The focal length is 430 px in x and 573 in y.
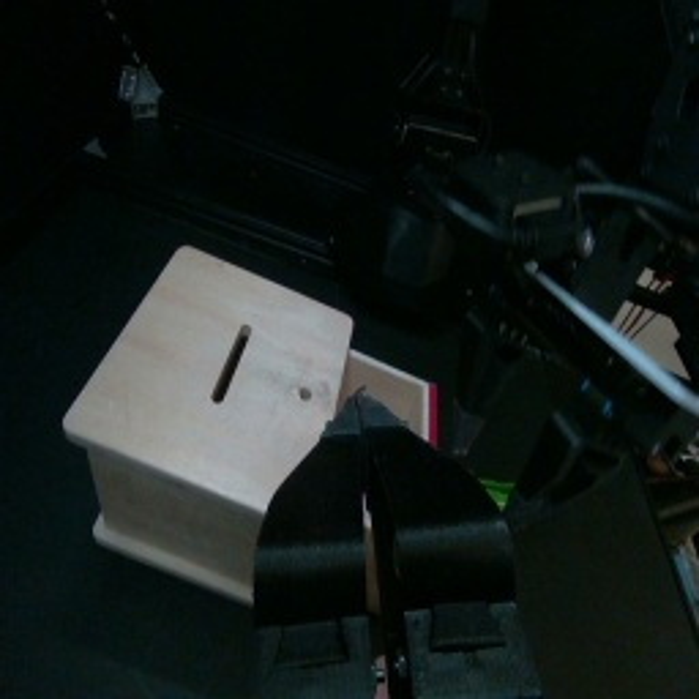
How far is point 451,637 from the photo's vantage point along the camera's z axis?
7.2 cm

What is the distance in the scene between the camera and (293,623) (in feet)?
0.23

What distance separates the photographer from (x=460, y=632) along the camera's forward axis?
0.07 m

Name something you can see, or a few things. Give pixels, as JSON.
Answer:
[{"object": "drawer", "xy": [211, 410]}]

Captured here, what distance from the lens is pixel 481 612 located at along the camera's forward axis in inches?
2.88

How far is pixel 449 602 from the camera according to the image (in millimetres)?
73

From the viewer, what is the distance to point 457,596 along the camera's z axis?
2.87 inches

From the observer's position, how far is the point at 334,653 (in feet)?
0.23
